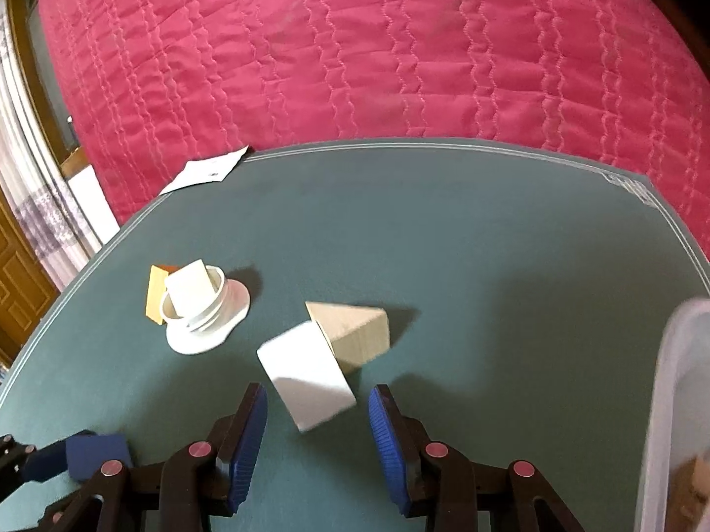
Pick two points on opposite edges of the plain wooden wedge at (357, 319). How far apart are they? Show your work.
Physical size: about 2.6 cm
Edge pixels: (326, 338), (379, 307)
Apparent size = sqrt((379 - 326)^2 + (338 - 307)^2) = 61 px
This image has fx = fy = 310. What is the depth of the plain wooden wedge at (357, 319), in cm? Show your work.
Depth = focal length * physical size / apparent size = 310 * 2.6 / 61 = 13.2 cm
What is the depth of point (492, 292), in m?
0.157
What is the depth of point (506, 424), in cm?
10.8
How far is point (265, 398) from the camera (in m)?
0.116
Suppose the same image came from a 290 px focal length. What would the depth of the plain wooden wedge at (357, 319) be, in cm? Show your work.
Depth = focal length * physical size / apparent size = 290 * 2.6 / 61 = 12.4 cm
